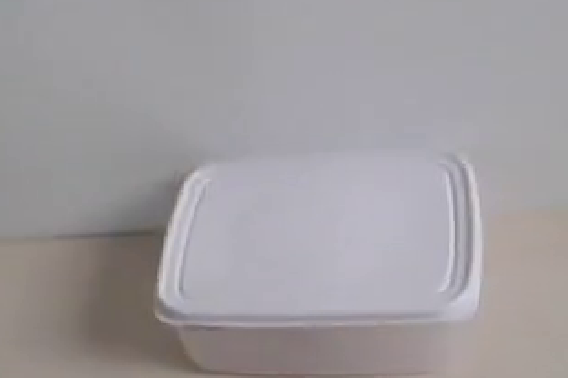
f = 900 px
40 cm of clearance, enough for the white container? Yes or no? Yes.
From this vantage point, how far off is the white container? Use a full sentence. Looking through the camera, the white container is about 48.2 cm away.
